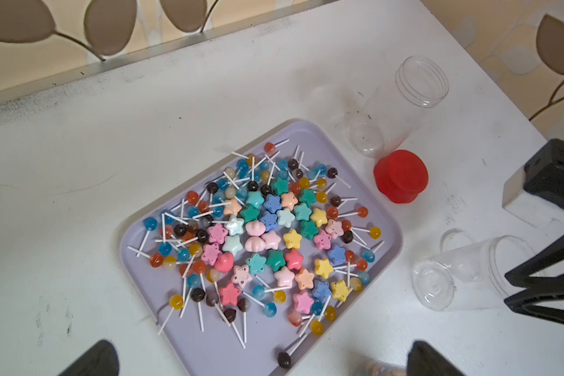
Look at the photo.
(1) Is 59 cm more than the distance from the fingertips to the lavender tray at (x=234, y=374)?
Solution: Yes.
